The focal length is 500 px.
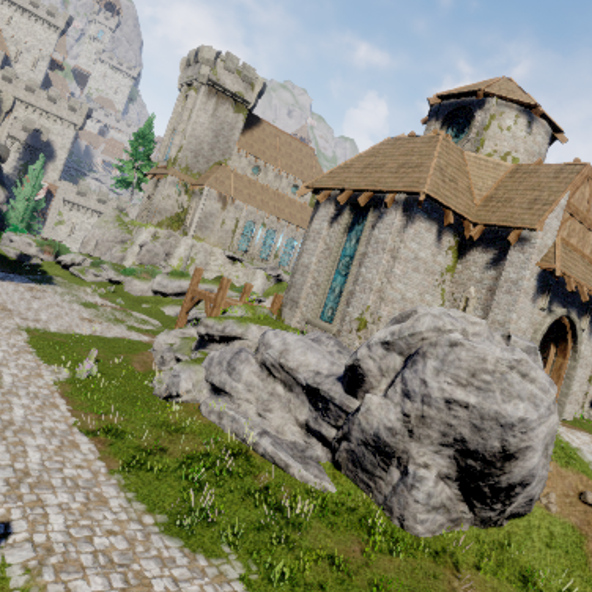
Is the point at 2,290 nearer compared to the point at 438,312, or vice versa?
the point at 438,312

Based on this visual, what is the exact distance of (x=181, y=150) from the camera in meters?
54.7

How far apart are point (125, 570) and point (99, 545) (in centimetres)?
82

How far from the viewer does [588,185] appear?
57.5 feet

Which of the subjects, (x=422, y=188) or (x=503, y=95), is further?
(x=503, y=95)

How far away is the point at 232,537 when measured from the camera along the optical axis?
11.3m

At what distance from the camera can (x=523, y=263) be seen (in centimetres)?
1644

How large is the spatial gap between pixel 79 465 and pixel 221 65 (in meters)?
51.2

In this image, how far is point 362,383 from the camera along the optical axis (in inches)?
545

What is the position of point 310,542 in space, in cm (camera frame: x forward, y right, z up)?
(1166, 38, -553)

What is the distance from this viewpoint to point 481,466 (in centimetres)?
1190

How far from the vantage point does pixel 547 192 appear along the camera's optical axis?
1714 centimetres

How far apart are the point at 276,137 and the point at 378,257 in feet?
162

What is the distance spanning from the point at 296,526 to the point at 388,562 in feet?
7.28

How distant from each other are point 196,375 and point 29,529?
29.0 ft

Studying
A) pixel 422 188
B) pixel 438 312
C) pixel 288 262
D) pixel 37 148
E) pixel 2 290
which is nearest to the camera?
pixel 438 312

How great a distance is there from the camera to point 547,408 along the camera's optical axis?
11.1 metres

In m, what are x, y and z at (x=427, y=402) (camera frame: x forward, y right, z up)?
(11.89, 3.14, -2.49)

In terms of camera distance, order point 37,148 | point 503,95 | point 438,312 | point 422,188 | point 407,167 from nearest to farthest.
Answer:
point 438,312 → point 422,188 → point 407,167 → point 503,95 → point 37,148

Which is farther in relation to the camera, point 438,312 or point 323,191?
point 323,191

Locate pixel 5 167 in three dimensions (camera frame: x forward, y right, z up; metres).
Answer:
(73.56, -41.01, 18.45)

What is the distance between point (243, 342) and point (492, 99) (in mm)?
14255

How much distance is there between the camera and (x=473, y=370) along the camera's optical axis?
37.1 feet
